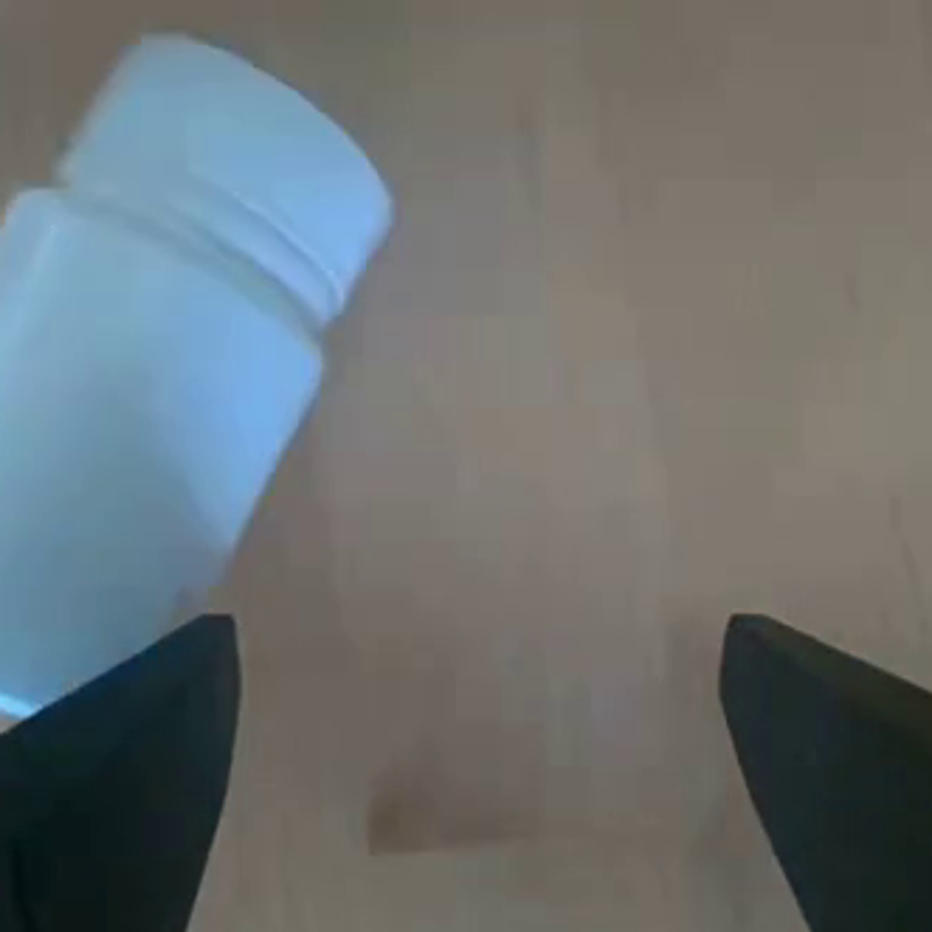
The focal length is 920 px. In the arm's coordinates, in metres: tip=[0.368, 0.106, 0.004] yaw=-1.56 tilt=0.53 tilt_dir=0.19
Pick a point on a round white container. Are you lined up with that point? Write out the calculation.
Round white container: at (114, 384)
Going straight down, the gripper lands at: (496, 660)
Error right in the image ≈ -0.038 m
Error up in the image ≈ 0.027 m
Image right, in the arm's axes = (cos(yaw), sin(yaw)) = (cos(-1.56), sin(-1.56)) = (0.011, -1.000)
Image up, in the arm's axes = (-sin(yaw), cos(yaw)) = (1.000, 0.011)
Move = error right × image right + error up × image up = -0.038 × (0.011, -1.000) + 0.027 × (1.000, 0.011) = (0.027, 0.038) m
New position = tip + move = (0.368, 0.106) + (0.027, 0.038) = (0.395, 0.144) m
Length of the move = √(0.027² + 0.038²) = 0.047 m
Lined up (within 0.02 m)? 0.047 ≥ 0.02, so no
